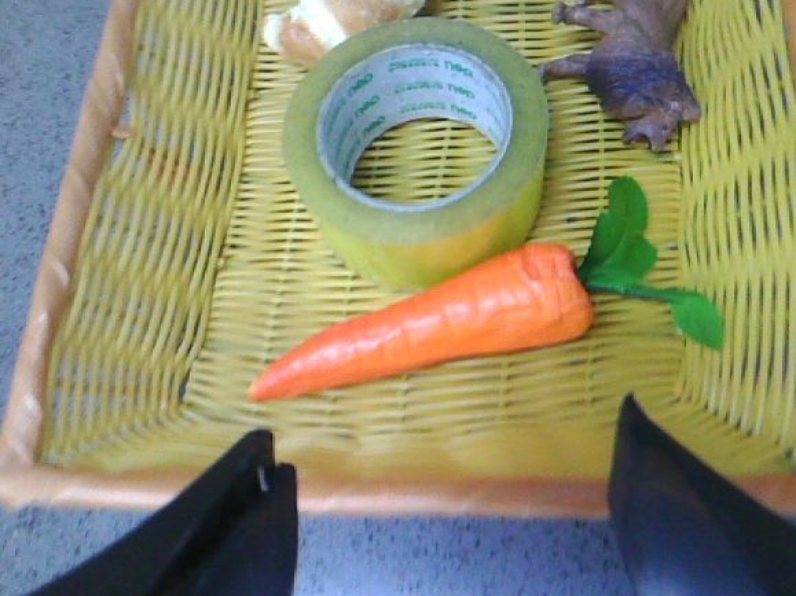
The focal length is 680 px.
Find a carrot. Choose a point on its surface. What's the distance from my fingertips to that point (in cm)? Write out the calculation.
Where the fingertips would meet: at (452, 474), depth ≈ 11.7 cm
Carrot: at (524, 298), depth ≈ 26.0 cm
Ahead = object depth - fingertip depth = 26.0 - 11.7 = 14.3 cm
Right of the fingertips ≈ 3.1 cm
Down from the fingertips ≈ -2.8 cm
Straight-line distance = √(ahead² + right² + down²) = √(14.3² + 3.1² + (-2.8)²) = 14.9 cm
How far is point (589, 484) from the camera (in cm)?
21.9
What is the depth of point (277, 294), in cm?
30.7
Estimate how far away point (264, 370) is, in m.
0.276
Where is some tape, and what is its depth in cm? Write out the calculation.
Location: (399, 72)
Opposite edges: (303, 201), (543, 92)
Size in pixels = √((543 - 303)² + (201 - 92)²) = 264 px
Real size ≈ 10.7 cm
Depth = focal length × real size / size in pixels = 680 × 10.7 / 264 = 27.6 cm
